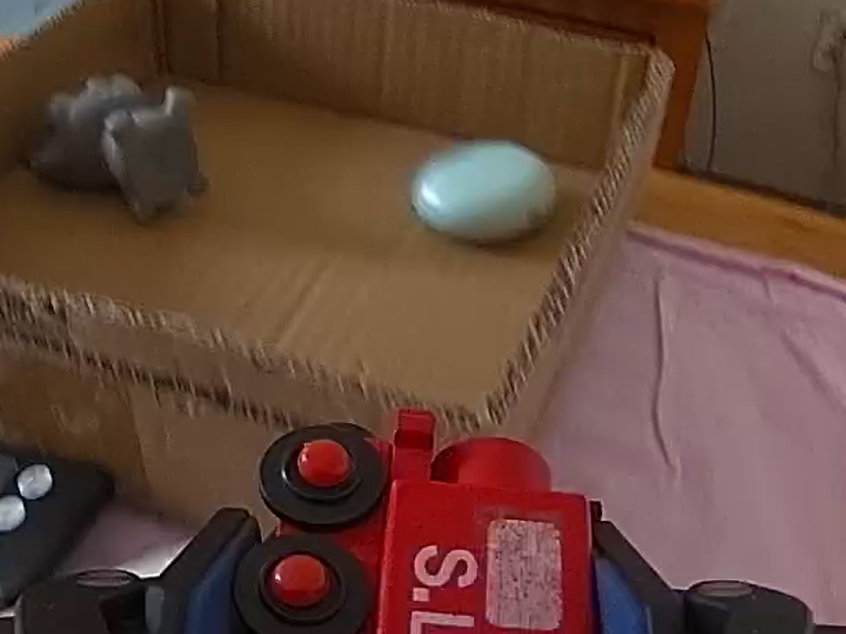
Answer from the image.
To tow the grey toy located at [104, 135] closer to the centre of the photo, which side of it should the rope be tied to, right or left?
Answer:
Right.
If the light teal ball were moved halfway toward the grey toy, would it then be left of the grey toy in the camera's view?
Answer:
No.
Someone facing the camera is told to glance toward the pink cloth located at [769, 422]. With 12 o'clock straight ahead, should they glance nearer 9 o'clock or 3 o'clock?
Answer:
9 o'clock.
Which of the image's two halves, left or right, should you print if you want the part of the pink cloth located at [769, 422] in the print?
Answer:
Right.
